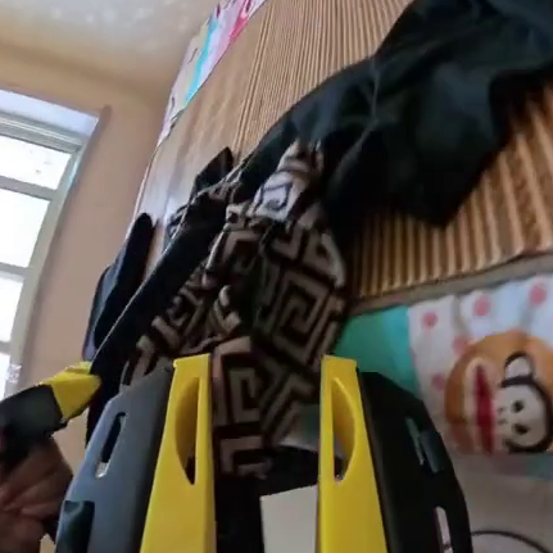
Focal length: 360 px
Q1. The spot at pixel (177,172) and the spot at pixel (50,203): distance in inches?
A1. about 52.3 inches

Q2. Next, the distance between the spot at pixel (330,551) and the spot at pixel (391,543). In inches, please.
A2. about 0.5 inches

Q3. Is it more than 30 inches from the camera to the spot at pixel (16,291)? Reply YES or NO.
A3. YES

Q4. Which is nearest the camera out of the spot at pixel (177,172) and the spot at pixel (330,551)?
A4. the spot at pixel (330,551)

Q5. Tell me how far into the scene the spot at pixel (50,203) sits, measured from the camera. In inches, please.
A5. about 71.4 inches

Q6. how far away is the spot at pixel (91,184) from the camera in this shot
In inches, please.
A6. about 69.5 inches

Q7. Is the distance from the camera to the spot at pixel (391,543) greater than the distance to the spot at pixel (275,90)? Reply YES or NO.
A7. NO

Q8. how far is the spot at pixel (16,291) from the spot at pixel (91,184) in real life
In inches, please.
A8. about 26.9 inches

